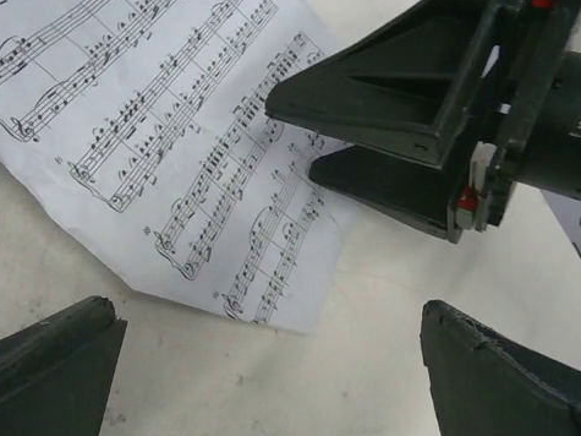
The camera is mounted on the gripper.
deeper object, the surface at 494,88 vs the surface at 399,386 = surface at 399,386
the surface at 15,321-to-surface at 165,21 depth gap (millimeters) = 79
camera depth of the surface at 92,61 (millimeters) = 239
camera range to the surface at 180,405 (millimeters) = 215
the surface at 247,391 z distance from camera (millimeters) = 234
